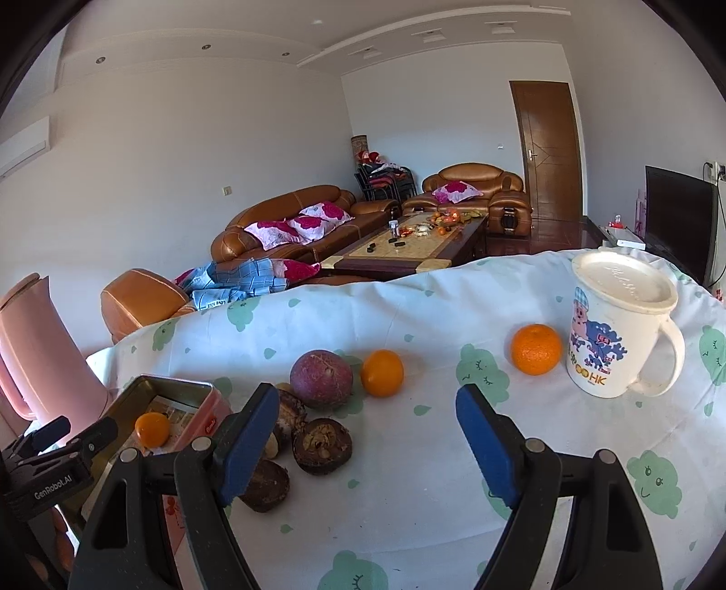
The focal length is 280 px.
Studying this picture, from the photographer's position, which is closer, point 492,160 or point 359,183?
point 492,160

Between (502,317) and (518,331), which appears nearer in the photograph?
(518,331)

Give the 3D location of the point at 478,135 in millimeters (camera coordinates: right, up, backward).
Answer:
(1592, 2509, -3137)

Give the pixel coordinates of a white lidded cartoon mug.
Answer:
(613, 327)

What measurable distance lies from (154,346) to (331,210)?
2.88 m

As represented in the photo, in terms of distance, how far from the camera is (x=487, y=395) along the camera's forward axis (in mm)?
207

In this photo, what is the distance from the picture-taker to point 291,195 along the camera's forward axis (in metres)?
2.91

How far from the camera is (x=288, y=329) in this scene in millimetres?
281

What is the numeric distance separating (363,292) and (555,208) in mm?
4283

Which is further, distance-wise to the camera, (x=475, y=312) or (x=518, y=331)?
(x=475, y=312)

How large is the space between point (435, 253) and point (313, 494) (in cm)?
142.0

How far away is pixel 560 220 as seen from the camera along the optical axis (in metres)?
3.24

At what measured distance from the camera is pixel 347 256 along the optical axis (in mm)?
1681

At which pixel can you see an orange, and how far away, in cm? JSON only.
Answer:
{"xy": [382, 372], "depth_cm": 22.4}

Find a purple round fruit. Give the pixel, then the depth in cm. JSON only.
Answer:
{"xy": [321, 378], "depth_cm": 20.7}

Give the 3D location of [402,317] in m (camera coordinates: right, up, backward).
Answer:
(0.035, -0.005, -0.265)

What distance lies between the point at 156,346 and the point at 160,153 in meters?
2.60

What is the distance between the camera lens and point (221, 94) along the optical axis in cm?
203.0

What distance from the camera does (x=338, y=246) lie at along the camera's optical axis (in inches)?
97.41

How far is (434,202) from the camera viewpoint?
10.071 ft
